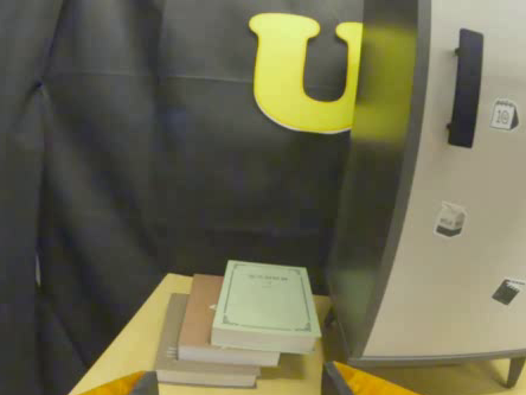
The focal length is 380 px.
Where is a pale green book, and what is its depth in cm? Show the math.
Location: (267, 309)
Edge pixels: (218, 302), (316, 312)
Apparent span = √((316 - 218)² + (312 - 302)²) = 99 px
Physical span ≈ 18.1 cm
Depth = focal length · physical span / apparent span = 380 · 18.1 / 99 = 69.5 cm
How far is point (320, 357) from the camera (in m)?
0.676
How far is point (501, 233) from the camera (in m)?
0.416
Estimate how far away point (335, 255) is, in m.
0.759
